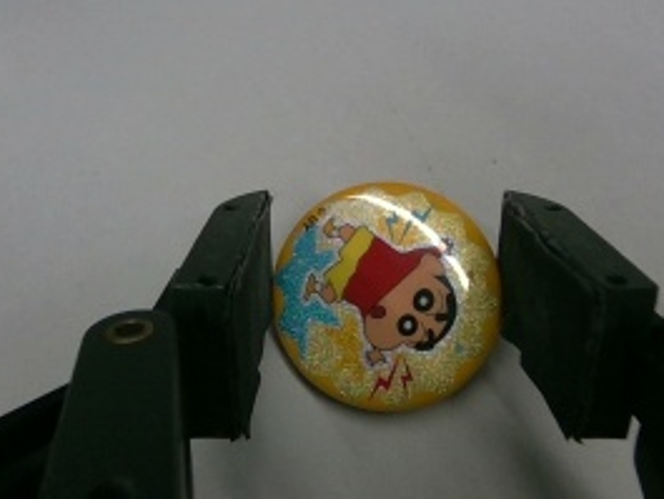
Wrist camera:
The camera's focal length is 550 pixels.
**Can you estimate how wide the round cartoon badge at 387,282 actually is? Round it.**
Roughly 4 centimetres.

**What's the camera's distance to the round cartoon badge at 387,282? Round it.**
Roughly 9 centimetres.

